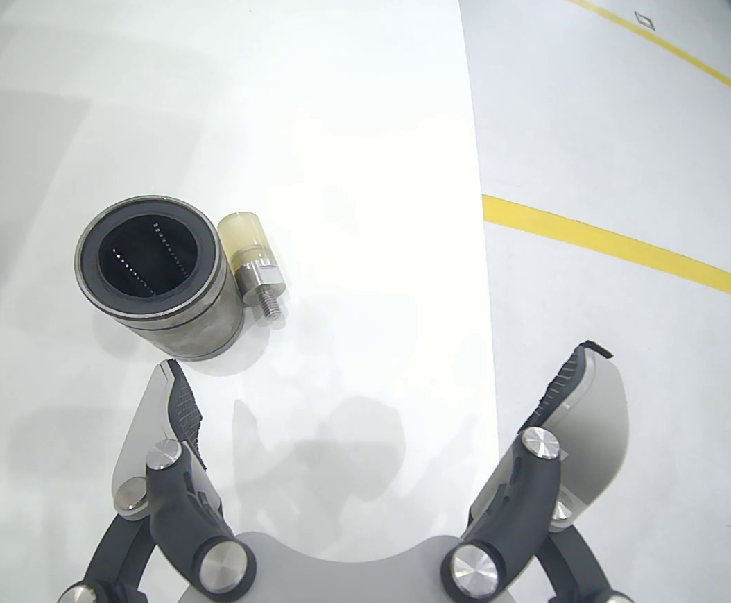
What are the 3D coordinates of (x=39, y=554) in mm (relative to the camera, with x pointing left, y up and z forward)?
(150, -115, 129)

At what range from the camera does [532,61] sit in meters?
1.47

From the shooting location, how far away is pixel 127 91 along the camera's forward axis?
0.742ft

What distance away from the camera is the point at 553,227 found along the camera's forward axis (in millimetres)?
1170

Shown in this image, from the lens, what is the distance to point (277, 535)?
155 mm

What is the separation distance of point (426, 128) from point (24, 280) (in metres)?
0.29

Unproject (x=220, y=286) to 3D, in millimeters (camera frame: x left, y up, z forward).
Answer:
(58, 4, 132)

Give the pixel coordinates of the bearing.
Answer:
(158,279)

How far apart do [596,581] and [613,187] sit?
64.07 inches

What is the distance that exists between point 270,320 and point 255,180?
9.9cm

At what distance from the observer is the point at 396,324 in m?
0.21

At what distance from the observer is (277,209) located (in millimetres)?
219

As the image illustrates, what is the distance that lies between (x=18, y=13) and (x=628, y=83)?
87.02 inches

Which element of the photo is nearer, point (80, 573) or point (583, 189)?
point (80, 573)

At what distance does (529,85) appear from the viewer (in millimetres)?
1406

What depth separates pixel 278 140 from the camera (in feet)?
0.78

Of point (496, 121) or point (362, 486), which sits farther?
point (496, 121)

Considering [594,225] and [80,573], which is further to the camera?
[594,225]

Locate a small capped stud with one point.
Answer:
(252, 261)
